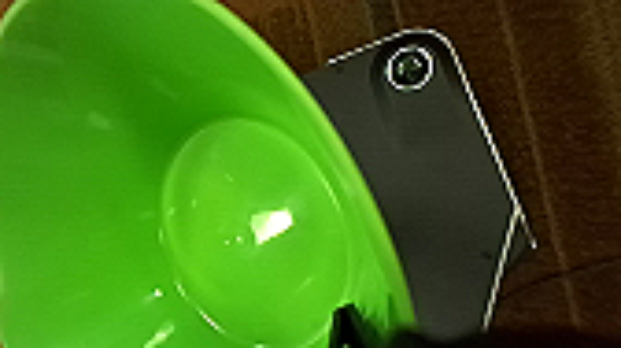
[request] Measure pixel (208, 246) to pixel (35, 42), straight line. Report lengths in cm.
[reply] 10.8 centimetres.
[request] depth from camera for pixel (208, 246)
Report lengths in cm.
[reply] 16.8 centimetres.
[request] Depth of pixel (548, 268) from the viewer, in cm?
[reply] 61.3 centimetres.
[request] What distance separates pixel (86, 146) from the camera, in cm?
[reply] 15.1 centimetres.
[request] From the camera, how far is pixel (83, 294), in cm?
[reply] 15.2 centimetres.
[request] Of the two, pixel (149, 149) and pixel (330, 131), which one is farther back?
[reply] Pixel (149, 149).
